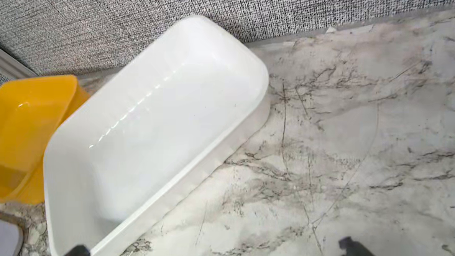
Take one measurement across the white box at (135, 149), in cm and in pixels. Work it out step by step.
Actual span ≈ 35.2 cm
Opposite edges: (47, 228), (248, 48)
Apparent span = sqrt((248 - 47)^2 + (228 - 48)^2) = 270 px
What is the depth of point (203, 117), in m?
0.424
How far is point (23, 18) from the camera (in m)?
0.592
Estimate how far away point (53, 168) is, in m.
0.415
